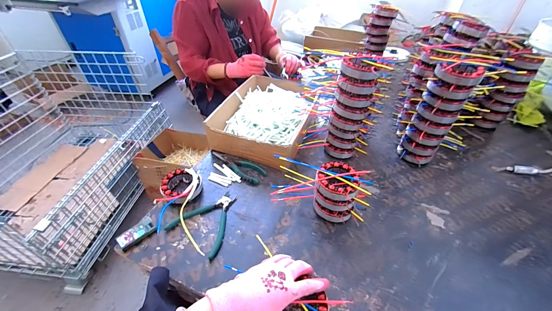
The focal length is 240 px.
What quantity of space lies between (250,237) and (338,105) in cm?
35.6

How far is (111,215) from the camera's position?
97.6cm

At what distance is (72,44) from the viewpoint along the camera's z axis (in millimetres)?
1652

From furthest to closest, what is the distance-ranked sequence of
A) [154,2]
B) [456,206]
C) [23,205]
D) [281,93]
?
[154,2] > [23,205] > [281,93] > [456,206]

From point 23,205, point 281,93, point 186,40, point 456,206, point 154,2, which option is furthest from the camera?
point 154,2

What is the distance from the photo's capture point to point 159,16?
1.767 m

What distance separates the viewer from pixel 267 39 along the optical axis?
1128mm

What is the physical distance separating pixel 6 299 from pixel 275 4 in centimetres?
217.7

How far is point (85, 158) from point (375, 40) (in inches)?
61.10

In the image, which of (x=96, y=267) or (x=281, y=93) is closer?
(x=281, y=93)

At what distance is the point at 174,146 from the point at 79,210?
0.520m

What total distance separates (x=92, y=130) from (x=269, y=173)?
137.4cm

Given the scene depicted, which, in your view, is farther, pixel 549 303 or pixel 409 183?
pixel 409 183

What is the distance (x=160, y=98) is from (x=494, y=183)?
2.156 metres

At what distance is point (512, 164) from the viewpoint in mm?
627

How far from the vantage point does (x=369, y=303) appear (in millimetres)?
396

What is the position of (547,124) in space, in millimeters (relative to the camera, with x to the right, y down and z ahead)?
(881, -101, 774)

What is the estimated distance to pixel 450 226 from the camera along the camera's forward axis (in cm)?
50.7

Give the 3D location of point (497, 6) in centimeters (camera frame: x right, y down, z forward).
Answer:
(99.8, -67.1, 107.5)

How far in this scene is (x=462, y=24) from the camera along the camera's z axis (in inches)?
25.75

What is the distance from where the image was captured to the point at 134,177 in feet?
3.503

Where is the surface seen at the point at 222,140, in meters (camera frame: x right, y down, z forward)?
(-0.139, -0.039, 0.620)
